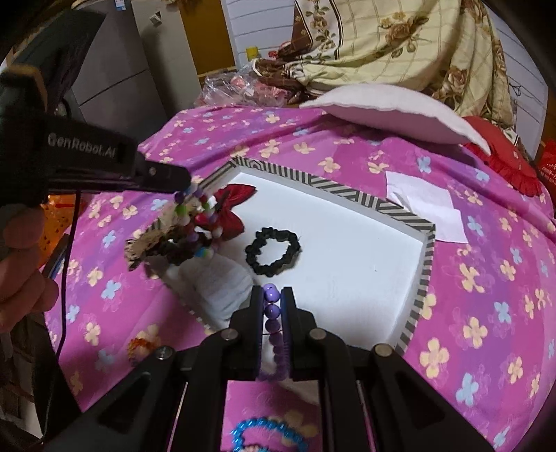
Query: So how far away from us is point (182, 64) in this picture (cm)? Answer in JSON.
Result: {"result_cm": 107.4}
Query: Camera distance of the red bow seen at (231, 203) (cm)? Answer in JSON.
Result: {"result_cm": 31.0}
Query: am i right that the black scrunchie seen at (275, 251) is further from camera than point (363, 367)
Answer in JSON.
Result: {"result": true}
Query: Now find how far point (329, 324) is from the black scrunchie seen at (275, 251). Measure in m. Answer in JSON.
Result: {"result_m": 0.107}
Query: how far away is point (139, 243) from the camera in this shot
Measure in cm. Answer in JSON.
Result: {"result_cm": 23.0}
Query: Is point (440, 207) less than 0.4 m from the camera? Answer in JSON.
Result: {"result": true}
